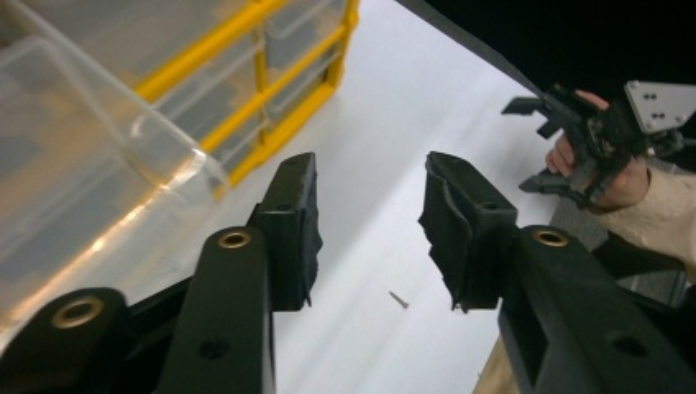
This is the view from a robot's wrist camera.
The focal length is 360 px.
Please give distance of the screw located at (399, 299) from the spot at (194, 35). A rough figure will do. Spell it out.
three hundred eighteen millimetres

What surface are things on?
They are on a smooth white tabletop.

What's the z-distance of the spot at (79, 45) from the camera? A rough figure will do. Spell it out.
one hundred fifty millimetres

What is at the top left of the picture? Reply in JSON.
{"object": "yellow frame with clear plastic drawers"}

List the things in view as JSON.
["yellow-framed drawer unit", "clear plastic bin", "small thin pointed item", "black gripper fingers", "second black gripper", "person's hand", "white table"]

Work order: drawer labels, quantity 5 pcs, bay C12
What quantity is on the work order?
5 pcs

